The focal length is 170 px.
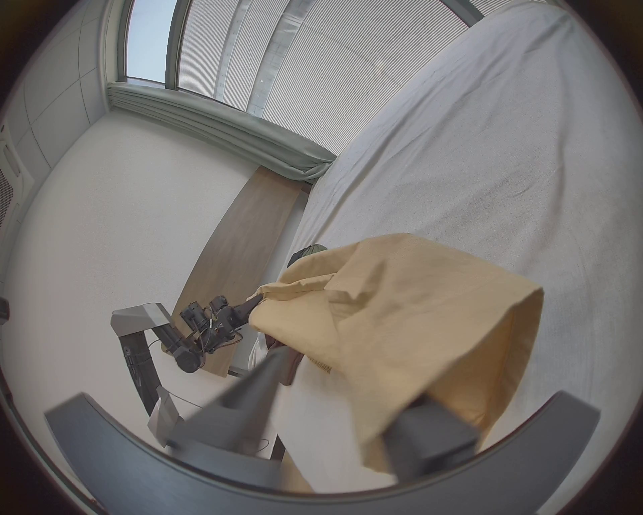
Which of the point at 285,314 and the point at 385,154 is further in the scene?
the point at 385,154

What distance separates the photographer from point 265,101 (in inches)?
36.23

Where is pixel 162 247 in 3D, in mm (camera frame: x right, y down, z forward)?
(-950, -58, 814)

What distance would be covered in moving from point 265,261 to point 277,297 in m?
0.770

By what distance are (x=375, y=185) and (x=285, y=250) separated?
84.2cm

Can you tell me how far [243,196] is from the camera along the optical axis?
1116 millimetres

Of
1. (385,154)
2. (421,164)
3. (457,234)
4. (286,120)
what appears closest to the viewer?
(457,234)

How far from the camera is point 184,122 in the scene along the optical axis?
92.4 centimetres

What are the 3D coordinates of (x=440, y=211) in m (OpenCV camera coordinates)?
(0.176, -0.068, 0.221)

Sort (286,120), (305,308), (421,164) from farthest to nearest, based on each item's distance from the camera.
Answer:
(286,120), (421,164), (305,308)

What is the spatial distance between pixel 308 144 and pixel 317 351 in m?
1.318

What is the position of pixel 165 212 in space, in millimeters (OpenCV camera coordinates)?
(-1014, -292, 870)

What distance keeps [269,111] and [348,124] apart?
0.575 metres

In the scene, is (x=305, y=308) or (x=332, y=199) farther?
(x=332, y=199)

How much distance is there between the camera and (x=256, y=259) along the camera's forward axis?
1027 millimetres

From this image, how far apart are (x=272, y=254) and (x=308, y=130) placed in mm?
928

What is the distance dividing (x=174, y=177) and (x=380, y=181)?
137.6cm

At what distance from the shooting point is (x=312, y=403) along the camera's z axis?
0.279 metres

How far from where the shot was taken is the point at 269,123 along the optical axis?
3.324ft

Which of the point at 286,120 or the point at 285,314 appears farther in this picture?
the point at 286,120

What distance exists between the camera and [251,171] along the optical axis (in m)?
1.240

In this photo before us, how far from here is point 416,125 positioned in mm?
363

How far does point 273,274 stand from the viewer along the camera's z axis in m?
1.077
